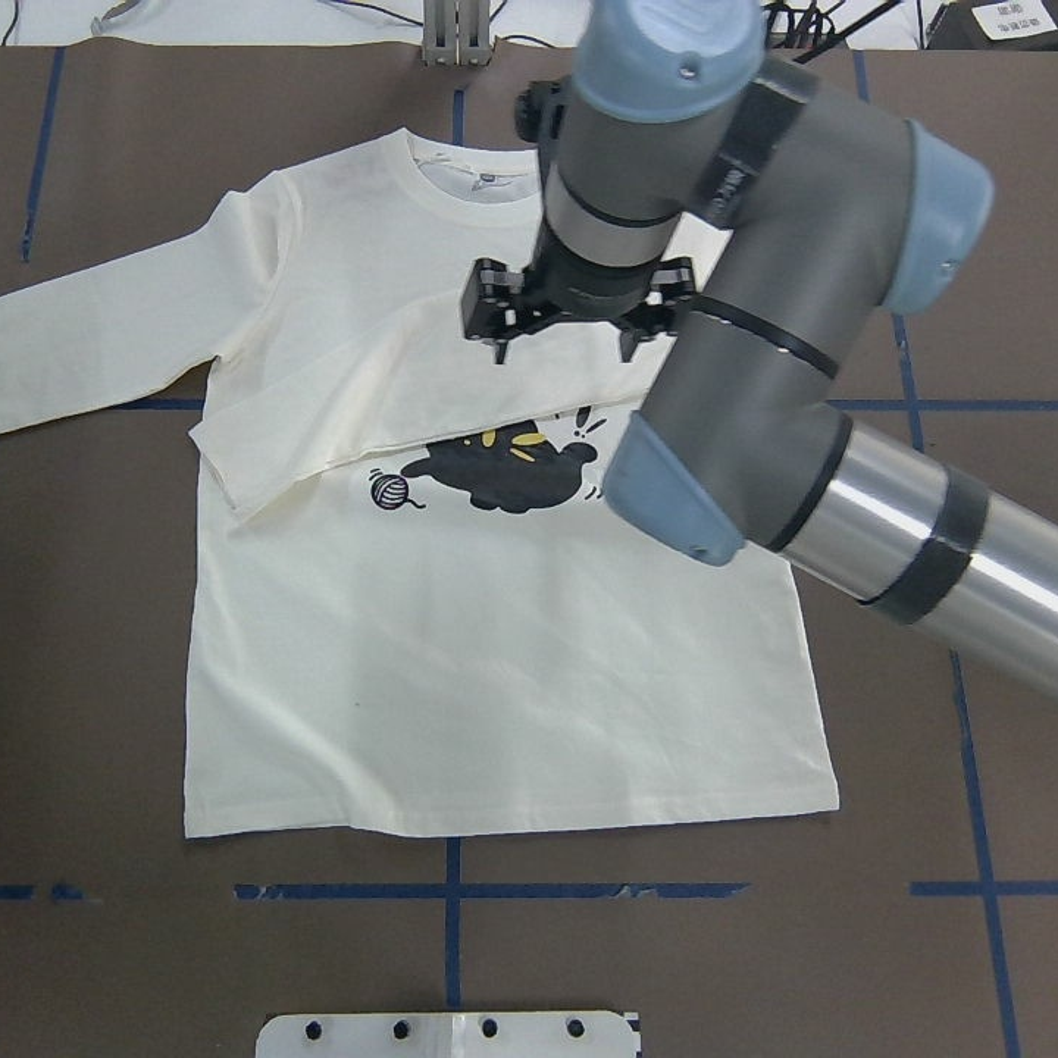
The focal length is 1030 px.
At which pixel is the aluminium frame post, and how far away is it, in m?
(456, 33), 0.991 m
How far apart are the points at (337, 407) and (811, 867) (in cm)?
52.3
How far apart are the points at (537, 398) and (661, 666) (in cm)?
25.5
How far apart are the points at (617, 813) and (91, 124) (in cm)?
79.9
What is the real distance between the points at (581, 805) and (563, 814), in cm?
1.5
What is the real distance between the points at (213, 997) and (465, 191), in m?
0.718
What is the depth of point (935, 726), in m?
0.800
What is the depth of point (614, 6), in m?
0.439
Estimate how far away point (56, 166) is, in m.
0.981
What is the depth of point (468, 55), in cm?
101.6
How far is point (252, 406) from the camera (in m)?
0.892
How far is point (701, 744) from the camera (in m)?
0.795
